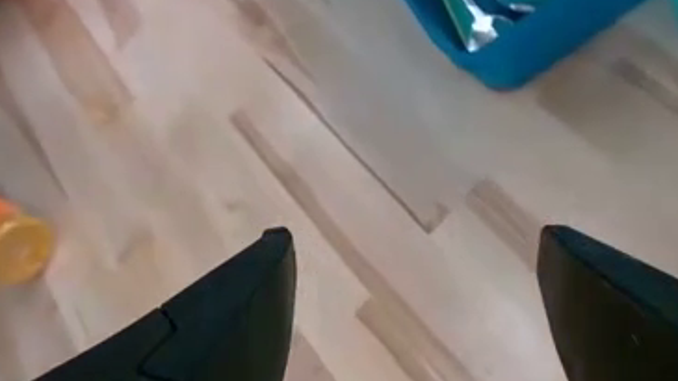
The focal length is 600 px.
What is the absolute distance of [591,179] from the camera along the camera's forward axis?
28.3 centimetres

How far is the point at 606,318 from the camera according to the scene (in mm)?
88

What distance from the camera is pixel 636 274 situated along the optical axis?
0.086 metres

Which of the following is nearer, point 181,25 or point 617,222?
point 617,222

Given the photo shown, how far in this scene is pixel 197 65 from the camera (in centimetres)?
42.5

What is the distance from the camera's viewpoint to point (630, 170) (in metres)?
0.276

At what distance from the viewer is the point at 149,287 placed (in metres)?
0.396

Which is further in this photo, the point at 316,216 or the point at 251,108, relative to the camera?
the point at 251,108

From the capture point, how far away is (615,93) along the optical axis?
0.287m

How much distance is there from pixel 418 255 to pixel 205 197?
151 millimetres

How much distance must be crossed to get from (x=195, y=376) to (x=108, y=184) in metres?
0.403

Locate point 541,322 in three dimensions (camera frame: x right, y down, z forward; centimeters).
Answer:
(9.4, 6.1, 27.9)

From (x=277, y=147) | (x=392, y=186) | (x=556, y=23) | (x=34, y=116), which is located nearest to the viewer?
(x=556, y=23)

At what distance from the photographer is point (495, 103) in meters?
0.315

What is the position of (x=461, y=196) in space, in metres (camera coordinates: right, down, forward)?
(0.064, 0.003, 0.312)

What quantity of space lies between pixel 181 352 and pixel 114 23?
18.39 inches

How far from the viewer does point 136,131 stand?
1.436 feet

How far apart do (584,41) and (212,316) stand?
276 mm

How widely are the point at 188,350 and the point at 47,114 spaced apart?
0.481m

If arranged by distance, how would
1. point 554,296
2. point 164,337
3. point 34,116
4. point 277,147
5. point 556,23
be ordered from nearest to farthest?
1. point 164,337
2. point 554,296
3. point 556,23
4. point 277,147
5. point 34,116

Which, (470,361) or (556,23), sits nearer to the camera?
(556,23)

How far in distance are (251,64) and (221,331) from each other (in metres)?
0.349

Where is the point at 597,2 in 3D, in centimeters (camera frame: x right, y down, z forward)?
(11.8, -8.6, 26.6)
